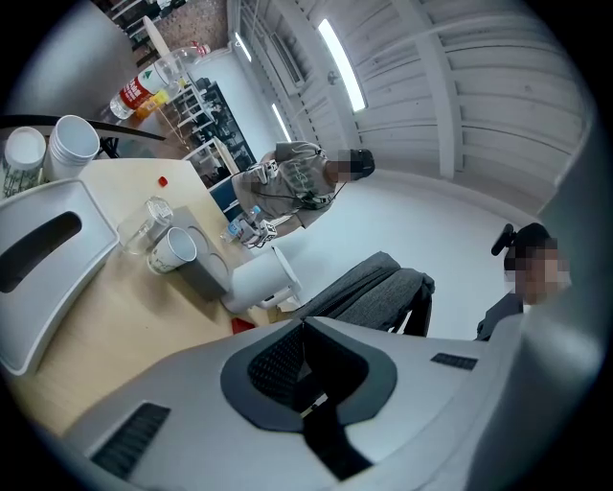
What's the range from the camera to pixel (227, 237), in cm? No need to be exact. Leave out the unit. 63
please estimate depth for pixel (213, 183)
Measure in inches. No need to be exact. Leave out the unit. 121
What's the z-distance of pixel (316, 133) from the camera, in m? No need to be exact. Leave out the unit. 3.47
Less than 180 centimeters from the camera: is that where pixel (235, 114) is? nope
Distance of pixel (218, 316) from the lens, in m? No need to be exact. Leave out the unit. 0.34
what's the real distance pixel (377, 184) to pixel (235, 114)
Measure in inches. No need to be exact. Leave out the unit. 194
